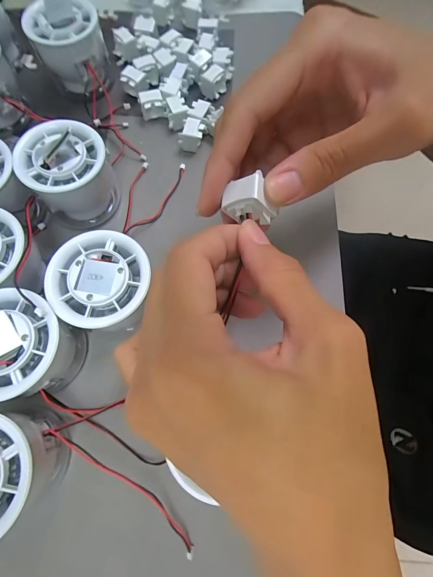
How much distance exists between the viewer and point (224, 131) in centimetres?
12.3

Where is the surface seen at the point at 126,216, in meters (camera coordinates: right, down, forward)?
(-0.074, -0.059, 0.239)

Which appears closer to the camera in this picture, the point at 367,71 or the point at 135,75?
the point at 367,71

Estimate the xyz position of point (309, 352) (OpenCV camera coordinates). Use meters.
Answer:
(0.028, 0.020, 0.093)

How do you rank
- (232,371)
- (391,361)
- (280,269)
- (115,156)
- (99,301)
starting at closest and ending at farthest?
(232,371) → (280,269) → (99,301) → (115,156) → (391,361)

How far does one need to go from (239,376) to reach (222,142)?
96 millimetres

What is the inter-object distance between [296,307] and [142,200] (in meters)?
0.183

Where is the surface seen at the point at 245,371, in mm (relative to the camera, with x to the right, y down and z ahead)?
(8, 23, 82)

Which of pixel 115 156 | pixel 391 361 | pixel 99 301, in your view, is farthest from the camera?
pixel 391 361

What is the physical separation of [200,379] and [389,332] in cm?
39.1

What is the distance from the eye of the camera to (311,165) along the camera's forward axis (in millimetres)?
125

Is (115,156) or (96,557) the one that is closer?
(96,557)

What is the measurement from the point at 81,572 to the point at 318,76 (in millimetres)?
275

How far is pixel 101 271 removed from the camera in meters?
0.165

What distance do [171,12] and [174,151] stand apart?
16.9 cm

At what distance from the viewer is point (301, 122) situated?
0.518 feet

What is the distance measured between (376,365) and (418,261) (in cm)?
17.2

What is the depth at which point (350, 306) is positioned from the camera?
0.433m

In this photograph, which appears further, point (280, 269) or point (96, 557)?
point (96, 557)

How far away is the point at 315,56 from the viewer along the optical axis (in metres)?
0.115

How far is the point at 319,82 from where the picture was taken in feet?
0.407

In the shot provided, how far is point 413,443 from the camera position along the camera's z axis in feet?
1.082

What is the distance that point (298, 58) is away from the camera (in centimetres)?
11.2
